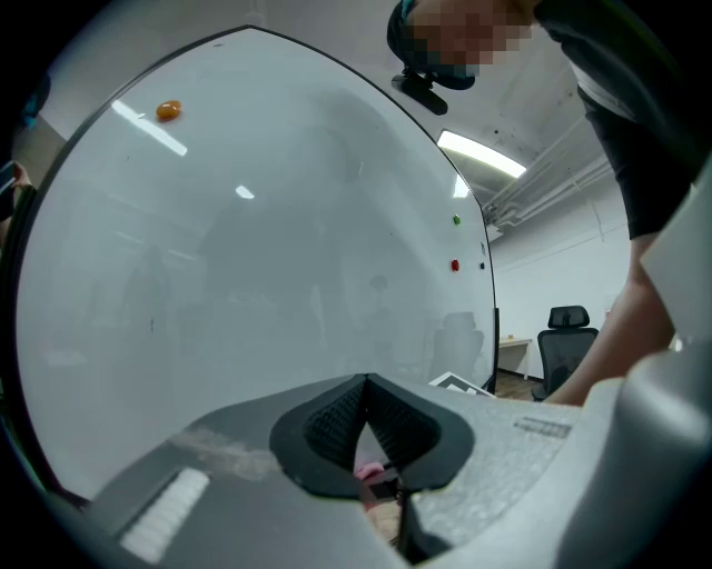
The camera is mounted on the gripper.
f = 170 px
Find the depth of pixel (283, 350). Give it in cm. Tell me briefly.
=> In this image, the depth of pixel (283, 350) is roughly 13.8cm.
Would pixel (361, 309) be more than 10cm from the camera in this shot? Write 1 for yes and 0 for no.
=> 1
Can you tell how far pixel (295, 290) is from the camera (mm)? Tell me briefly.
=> The camera is separated from pixel (295, 290) by 151mm.
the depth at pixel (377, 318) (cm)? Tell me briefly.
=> Looking through the camera, pixel (377, 318) is about 20.9cm away.
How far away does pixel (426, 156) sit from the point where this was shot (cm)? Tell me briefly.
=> The z-distance from the camera to pixel (426, 156) is 39.1cm.
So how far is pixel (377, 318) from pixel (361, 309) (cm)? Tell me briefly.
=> Straight-line distance, pixel (377, 318) to pixel (361, 309): 2.9cm.
